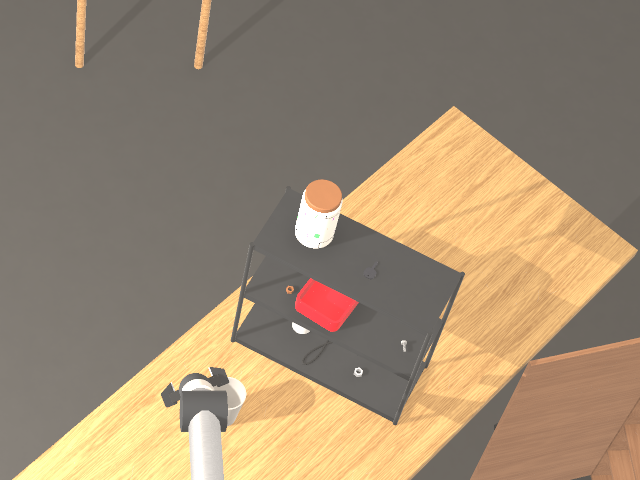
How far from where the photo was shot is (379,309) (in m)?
3.67

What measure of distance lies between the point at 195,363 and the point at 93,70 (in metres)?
1.66

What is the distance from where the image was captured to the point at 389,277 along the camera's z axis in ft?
12.19

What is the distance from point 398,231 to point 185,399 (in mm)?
1172

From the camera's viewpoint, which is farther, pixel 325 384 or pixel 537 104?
pixel 537 104

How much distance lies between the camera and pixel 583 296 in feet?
14.04

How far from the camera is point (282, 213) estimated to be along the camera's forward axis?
12.365ft

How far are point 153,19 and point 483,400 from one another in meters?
2.06

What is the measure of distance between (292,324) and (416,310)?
1.609 ft

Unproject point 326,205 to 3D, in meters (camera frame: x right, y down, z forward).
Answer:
(0.014, -0.074, 3.610)

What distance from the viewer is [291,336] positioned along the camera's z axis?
13.359ft

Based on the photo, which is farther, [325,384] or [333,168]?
[333,168]

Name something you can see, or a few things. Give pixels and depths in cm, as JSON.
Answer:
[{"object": "jar", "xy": [318, 213], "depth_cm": 361.6}]

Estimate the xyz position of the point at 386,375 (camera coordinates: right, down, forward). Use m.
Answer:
(0.159, 0.324, 4.050)

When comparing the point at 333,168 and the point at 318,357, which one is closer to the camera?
the point at 318,357

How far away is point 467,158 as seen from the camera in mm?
4468

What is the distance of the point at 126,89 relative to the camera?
211.18 inches

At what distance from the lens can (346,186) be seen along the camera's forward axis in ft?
17.32
